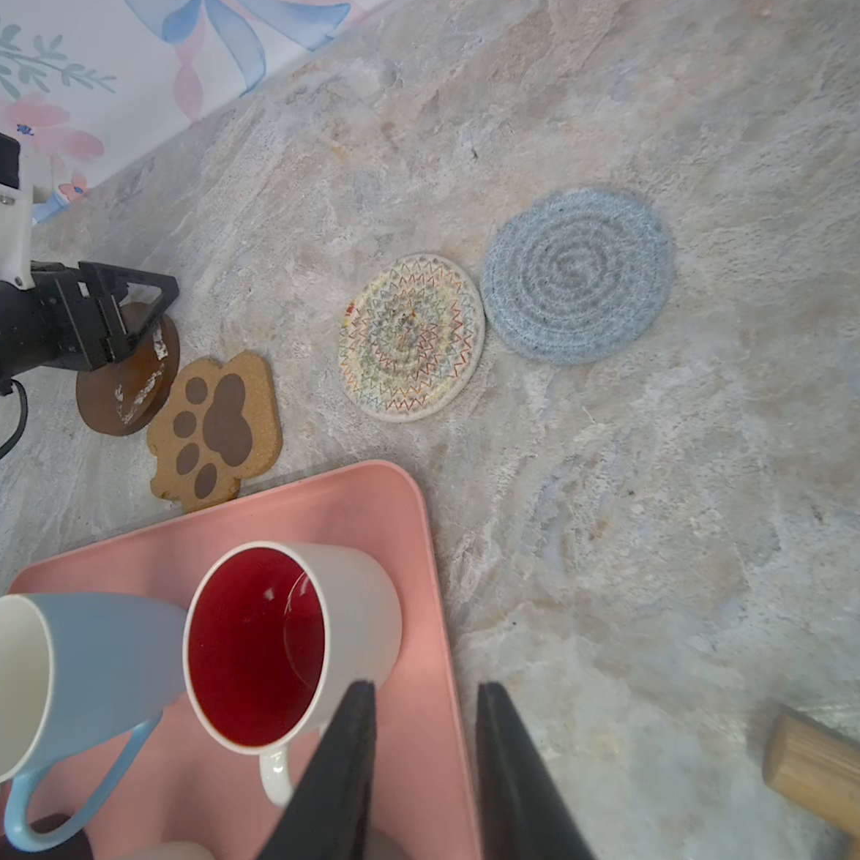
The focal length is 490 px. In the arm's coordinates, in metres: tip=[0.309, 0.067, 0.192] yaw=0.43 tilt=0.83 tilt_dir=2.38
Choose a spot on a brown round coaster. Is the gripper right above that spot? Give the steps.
Brown round coaster: at (104, 405)
Spot straight below the gripper: (563, 632)
Error right in the picture ≈ -0.374 m
Error up in the picture ≈ 0.157 m
Picture right, in the arm's axes = (cos(yaw), sin(yaw)) = (cos(0.43), sin(0.43)) = (0.909, 0.417)
Picture up, in the arm's axes = (-sin(yaw), cos(yaw)) = (-0.417, 0.909)
Move = error right × picture right + error up × picture up = -0.374 × (0.909, 0.417) + 0.157 × (-0.417, 0.909) = (-0.405, -0.013) m
New position = tip + move = (0.309, 0.067) + (-0.405, -0.013) = (-0.096, 0.054) m
Length of the move = √((-0.405)² + (-0.013)²) = 0.405 m
Lined up (within 0.02 m)? 0.405 ≥ 0.02, so no
